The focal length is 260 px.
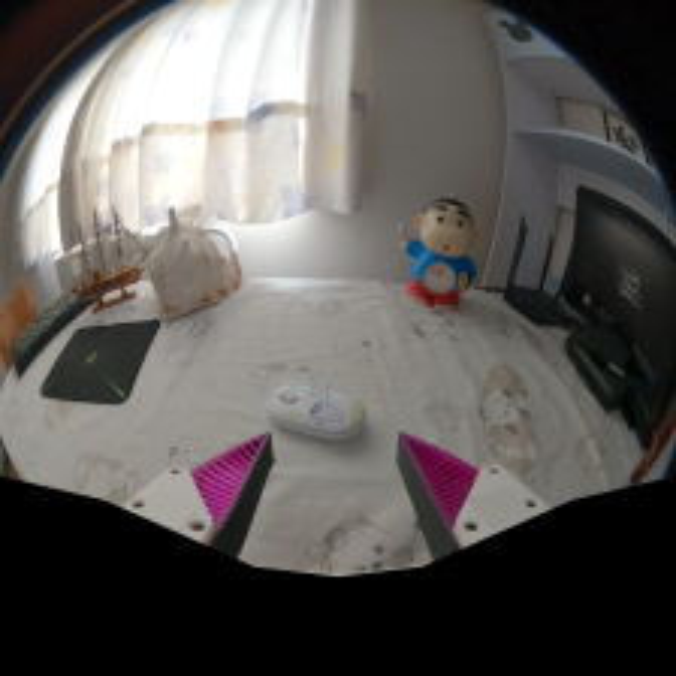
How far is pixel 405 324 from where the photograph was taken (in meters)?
0.45

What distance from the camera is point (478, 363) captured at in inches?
14.76

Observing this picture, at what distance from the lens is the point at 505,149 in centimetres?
54.4

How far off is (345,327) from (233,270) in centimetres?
28.9

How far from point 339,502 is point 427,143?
33.39 inches

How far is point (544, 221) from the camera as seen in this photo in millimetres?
647

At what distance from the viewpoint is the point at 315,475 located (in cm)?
22.1

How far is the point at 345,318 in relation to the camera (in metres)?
0.45

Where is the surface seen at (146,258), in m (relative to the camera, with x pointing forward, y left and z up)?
(0.457, 0.433, 0.178)

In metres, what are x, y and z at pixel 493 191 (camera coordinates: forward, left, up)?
(0.644, -0.501, 0.469)

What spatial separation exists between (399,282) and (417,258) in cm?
34.4

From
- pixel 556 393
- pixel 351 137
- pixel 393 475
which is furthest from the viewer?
pixel 351 137

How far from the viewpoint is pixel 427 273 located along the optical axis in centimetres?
48.5

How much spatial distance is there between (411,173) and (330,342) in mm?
590

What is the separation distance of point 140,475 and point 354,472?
0.727 ft

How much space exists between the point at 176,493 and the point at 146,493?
0.01 m

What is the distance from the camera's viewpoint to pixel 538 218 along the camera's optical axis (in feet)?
2.12

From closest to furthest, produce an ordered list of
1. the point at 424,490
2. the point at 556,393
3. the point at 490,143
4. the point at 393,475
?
the point at 424,490 → the point at 393,475 → the point at 556,393 → the point at 490,143

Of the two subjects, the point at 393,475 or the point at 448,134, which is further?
the point at 448,134

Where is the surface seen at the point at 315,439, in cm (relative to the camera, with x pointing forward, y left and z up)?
(25.7, 2.4, -10.5)

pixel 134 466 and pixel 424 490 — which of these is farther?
pixel 134 466

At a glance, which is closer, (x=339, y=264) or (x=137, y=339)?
(x=137, y=339)

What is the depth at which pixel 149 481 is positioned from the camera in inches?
6.95
